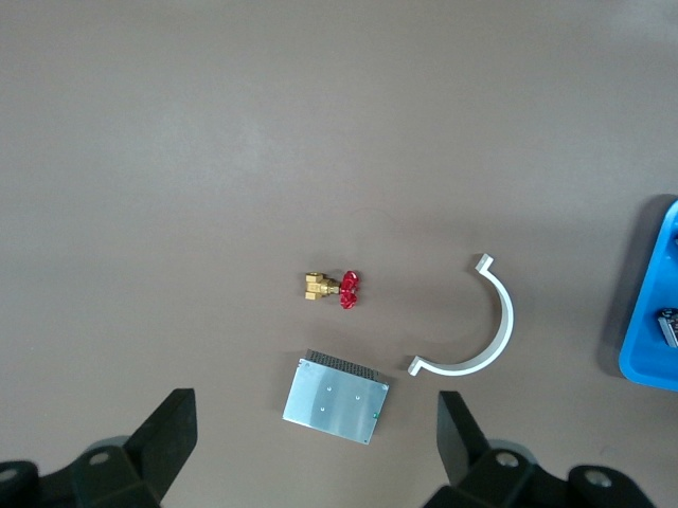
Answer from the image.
1. I need the width of the grey box.
a: 65 millimeters b: 129 millimeters c: 32 millimeters
b: 129 millimeters
2. What is the distance between the camera and the grey box?
a: 1110 millimeters b: 576 millimeters c: 2140 millimeters
b: 576 millimeters
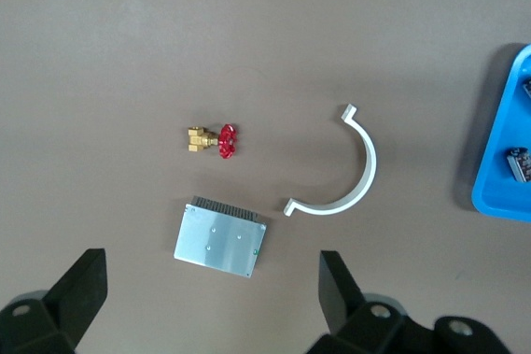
3. I need the width of the grey metal box.
a: 68 millimeters b: 463 millimeters c: 244 millimeters d: 128 millimeters
d: 128 millimeters
4. What is the distance between the camera and the grey metal box?
a: 571 millimeters b: 145 millimeters c: 229 millimeters d: 362 millimeters
a: 571 millimeters
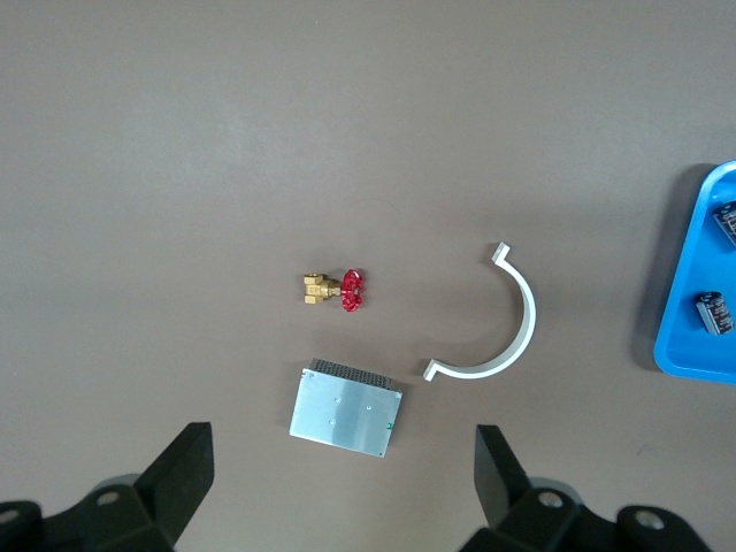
5. What is the distance between the camera and the grey metal box?
a: 146 millimeters b: 74 millimeters c: 289 millimeters d: 572 millimeters
d: 572 millimeters
